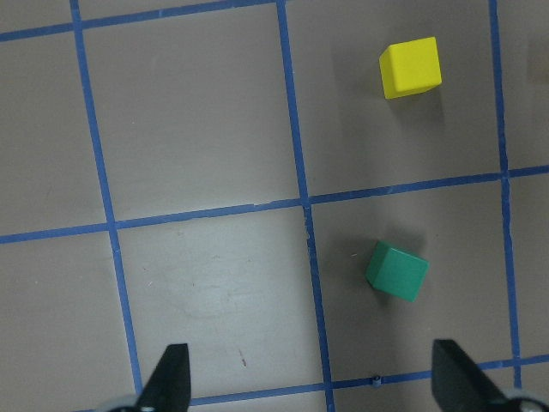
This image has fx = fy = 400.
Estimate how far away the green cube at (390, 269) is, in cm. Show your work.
True size ≈ 6.2 cm
Opposite edges: (370, 261), (422, 282)
Apparent size = √((422 − 370)² + (282 − 261)²) = 56 px
Depth = focal length × true size ÷ apparent size = 400 × 6.2 ÷ 56 = 44.3 cm
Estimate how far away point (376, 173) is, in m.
0.48
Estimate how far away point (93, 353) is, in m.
0.51
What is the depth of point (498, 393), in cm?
11.2
